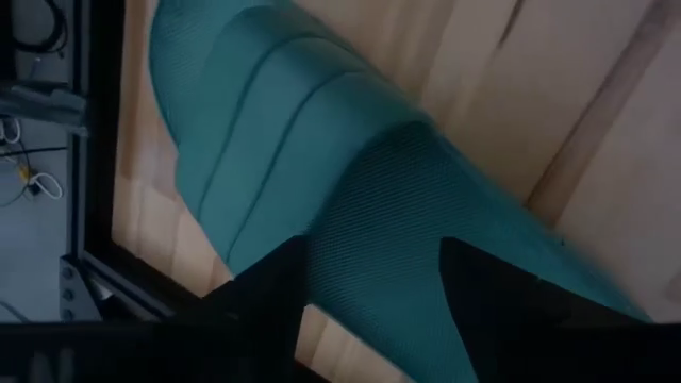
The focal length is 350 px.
### What is the depth value of the point at (102,123)?
(a) 21.5cm
(b) 44.5cm
(c) 30.9cm
(a)

### Looking at this photo, what's the depth of the point at (498,136)?
(a) 26.4cm
(b) 13.9cm
(c) 50.1cm
(d) 7.3cm
(b)

### Could you estimate how far the point at (140,221) is from the camera?
(a) 210.3cm
(b) 101.9cm
(c) 23.9cm
(d) 49.4cm
(c)

